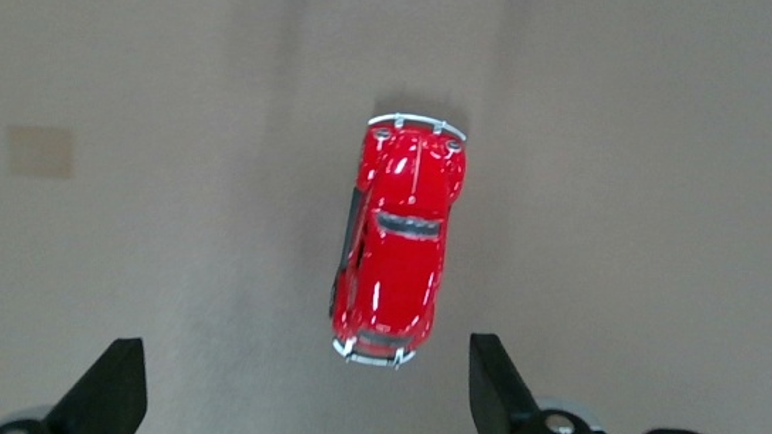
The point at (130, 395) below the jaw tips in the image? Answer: Yes
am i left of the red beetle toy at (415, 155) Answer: Yes
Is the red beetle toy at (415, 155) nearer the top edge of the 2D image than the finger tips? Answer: Yes
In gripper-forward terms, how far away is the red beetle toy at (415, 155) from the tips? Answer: 75 mm
